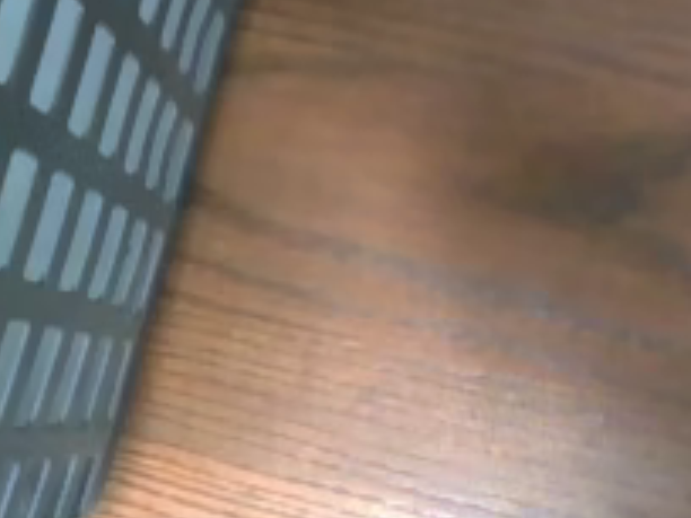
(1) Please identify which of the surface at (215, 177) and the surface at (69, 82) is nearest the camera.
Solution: The surface at (69, 82)
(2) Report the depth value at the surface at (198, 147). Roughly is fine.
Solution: 15 inches
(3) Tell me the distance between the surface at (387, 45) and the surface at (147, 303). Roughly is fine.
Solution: 5 inches
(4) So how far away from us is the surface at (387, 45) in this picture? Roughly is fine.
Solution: 15 inches
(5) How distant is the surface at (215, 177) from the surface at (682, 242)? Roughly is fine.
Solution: 6 inches
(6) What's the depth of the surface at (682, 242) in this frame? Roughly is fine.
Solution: 14 inches
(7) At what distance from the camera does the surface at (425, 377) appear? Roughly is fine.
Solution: 15 inches
